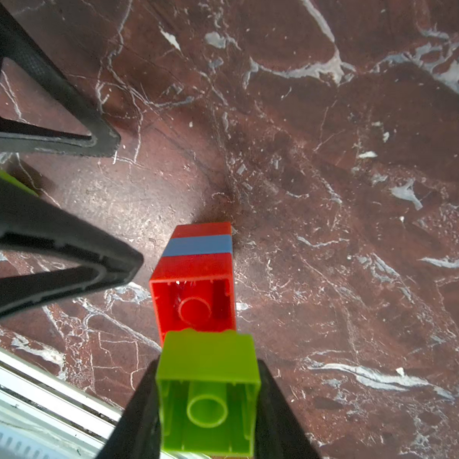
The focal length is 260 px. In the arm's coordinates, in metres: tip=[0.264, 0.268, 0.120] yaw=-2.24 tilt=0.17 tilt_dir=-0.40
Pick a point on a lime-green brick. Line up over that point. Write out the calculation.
Lime-green brick: at (208, 376)
Where the gripper would land: (207, 372)
Gap right in the picture: about 0.001 m
Gap up in the picture: about 0.013 m
Picture right, in the arm's axes = (cos(yaw), sin(yaw)) = (cos(-2.24), sin(-2.24)) = (-0.620, -0.784)
Picture up, in the arm's axes = (-sin(yaw), cos(yaw)) = (0.784, -0.620)
Move = gap right * picture right + gap up * picture up = 0.001 * (-0.620, -0.784) + 0.013 * (0.784, -0.620) = (0.010, -0.009) m
New position = tip + move = (0.264, 0.268) + (0.010, -0.009) = (0.274, 0.259) m
Length of the move = sqrt(0.010^2 + (-0.009)^2) = 0.013 m
Lined up to begin with (within 0.02 m)? 0.013 < 0.02, so yes
